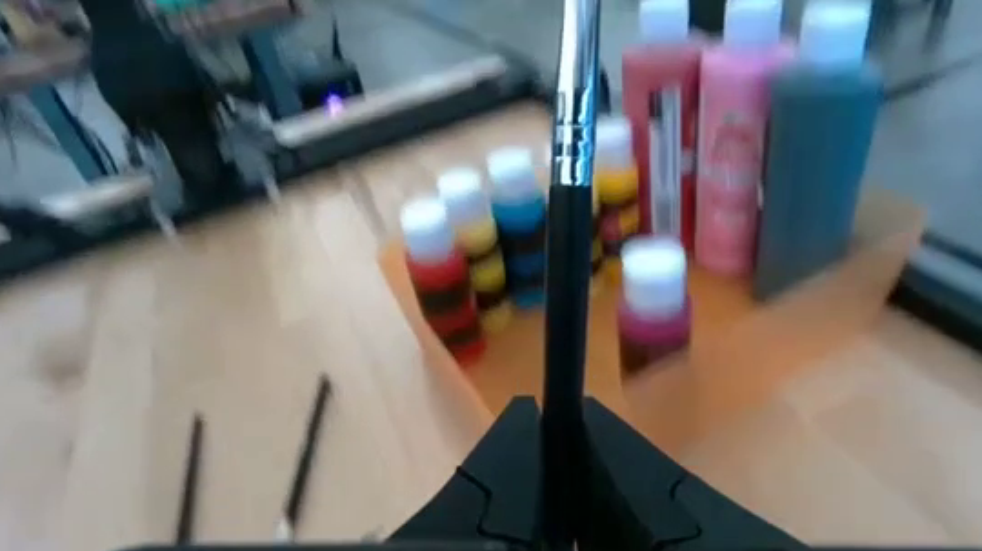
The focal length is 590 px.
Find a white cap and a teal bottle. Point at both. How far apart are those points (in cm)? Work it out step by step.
White cap: at (653, 253), depth ≈ 25.2 cm
Teal bottle: at (826, 90), depth ≈ 26.6 cm
Offset across the image ≈ 11.3 cm
Depth offset = 26.6 - 25.2 = 1.4 cm
Straight-line distance = √(offset across the image² + depth offset²) = √(11.3² + 1.4²) = 11.4 cm
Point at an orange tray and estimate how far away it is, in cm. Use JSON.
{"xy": [757, 342], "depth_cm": 27.5}
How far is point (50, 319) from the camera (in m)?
0.497
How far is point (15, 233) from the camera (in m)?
0.549
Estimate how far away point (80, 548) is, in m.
0.310
